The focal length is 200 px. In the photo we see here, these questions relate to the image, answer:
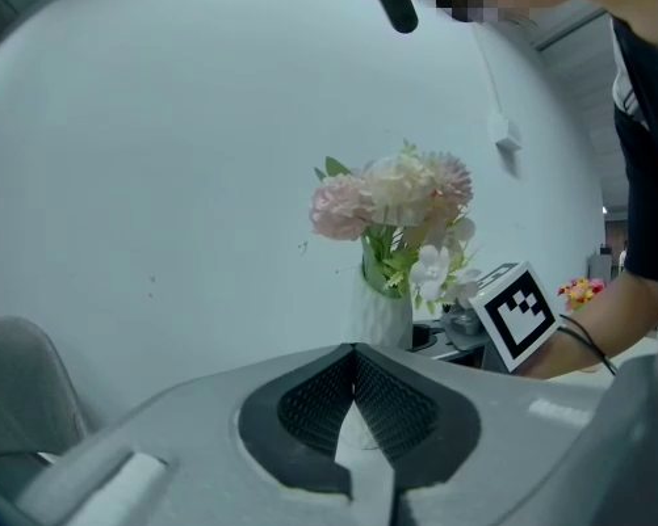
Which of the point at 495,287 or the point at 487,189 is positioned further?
the point at 487,189

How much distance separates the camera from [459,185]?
4.40 inches

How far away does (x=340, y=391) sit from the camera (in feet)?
0.308

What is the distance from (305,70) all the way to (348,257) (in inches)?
14.52

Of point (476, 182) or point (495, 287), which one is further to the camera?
point (476, 182)

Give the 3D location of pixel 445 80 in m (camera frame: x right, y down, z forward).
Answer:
(0.281, -0.468, 0.329)

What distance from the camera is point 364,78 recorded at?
0.300m

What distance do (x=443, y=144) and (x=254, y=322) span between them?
1.628ft

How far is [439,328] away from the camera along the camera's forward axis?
0.555 ft

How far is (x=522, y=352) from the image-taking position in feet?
0.331

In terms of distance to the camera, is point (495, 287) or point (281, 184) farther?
point (281, 184)

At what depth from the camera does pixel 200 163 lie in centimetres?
27.1

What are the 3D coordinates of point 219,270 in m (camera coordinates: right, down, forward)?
(-0.164, 0.013, 0.288)

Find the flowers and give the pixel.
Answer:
(393, 198)

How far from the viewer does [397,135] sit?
319 mm

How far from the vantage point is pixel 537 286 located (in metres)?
0.106

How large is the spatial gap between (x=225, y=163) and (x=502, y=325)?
1.280ft

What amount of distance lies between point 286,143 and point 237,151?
0.080 m
